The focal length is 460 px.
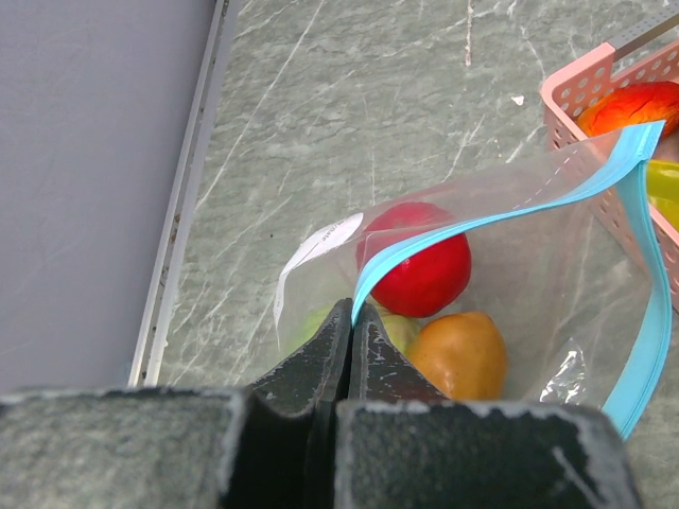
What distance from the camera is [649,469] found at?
285 mm

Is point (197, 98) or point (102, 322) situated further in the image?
point (197, 98)

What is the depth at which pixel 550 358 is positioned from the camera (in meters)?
0.328

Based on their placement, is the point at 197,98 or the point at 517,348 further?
the point at 197,98

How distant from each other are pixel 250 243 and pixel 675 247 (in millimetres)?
342

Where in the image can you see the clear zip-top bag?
(555, 286)

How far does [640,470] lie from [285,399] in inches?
12.68

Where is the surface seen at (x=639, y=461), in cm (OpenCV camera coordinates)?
(20.1, 14.0, 28.8)

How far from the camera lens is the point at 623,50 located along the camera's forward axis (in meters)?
0.314

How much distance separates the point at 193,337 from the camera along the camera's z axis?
427mm

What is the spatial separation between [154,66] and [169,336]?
1.009 ft

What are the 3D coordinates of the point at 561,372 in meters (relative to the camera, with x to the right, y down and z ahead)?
(0.163, 0.087, 0.323)

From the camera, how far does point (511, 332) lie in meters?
0.344

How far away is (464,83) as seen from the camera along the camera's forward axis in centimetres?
43.9

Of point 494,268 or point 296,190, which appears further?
point 296,190

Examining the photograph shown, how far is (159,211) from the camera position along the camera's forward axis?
1.715ft

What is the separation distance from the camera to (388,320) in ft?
0.980

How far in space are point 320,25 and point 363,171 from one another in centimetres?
20.7
